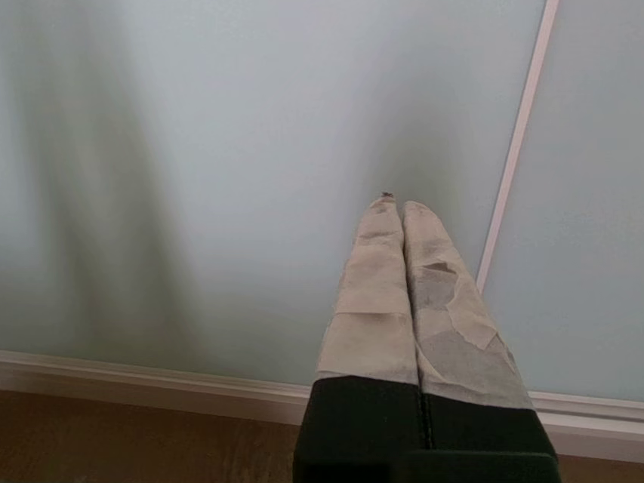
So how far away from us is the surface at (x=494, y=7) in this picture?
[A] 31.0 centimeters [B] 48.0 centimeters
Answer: [B]
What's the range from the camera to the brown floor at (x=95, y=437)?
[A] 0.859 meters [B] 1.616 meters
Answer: [A]
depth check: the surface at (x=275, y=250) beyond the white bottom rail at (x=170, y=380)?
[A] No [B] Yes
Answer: [A]
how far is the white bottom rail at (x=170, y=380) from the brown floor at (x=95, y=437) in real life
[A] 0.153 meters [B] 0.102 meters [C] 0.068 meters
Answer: [A]
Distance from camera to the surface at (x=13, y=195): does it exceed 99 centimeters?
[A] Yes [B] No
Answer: [B]
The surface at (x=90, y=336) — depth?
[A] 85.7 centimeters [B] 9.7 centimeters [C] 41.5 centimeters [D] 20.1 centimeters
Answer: [A]
